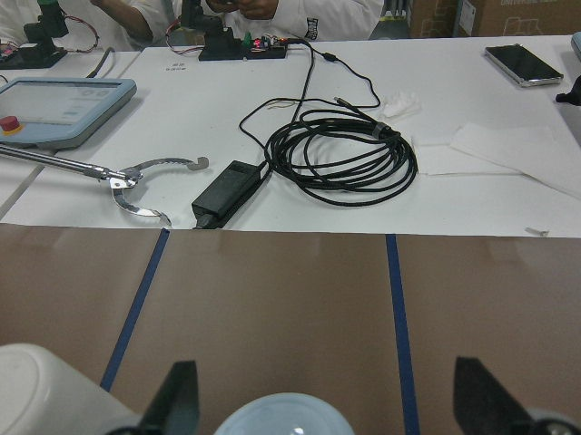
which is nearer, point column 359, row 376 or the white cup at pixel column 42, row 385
the white cup at pixel column 42, row 385
